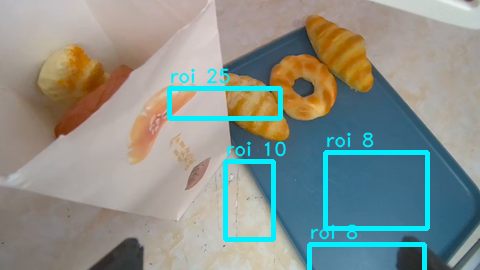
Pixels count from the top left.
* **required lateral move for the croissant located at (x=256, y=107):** Left
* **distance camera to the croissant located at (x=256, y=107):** 0.355 m
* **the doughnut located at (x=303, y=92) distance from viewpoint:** 0.421 m
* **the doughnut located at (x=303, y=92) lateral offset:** Right by 0.058 m
